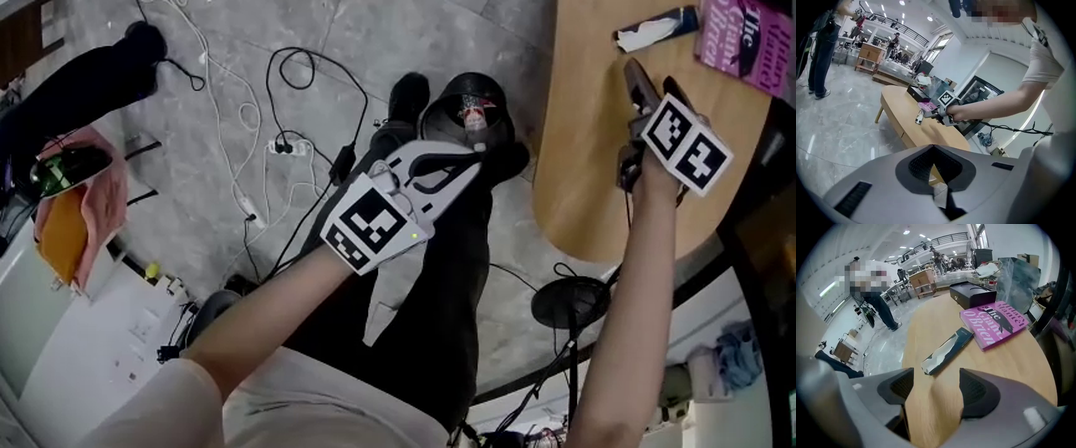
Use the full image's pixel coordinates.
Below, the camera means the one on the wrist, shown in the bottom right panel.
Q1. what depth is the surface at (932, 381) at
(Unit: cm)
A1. 15.1 cm

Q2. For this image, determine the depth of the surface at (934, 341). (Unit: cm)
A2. 22.5 cm

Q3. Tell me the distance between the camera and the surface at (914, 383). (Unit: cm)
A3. 16.0 cm

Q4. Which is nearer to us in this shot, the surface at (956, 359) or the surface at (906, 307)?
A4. The surface at (956, 359)

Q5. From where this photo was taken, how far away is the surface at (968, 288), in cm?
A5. 27.0 cm

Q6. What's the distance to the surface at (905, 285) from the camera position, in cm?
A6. 254.8 cm

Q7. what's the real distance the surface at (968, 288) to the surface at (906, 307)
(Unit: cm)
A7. 196.5 cm

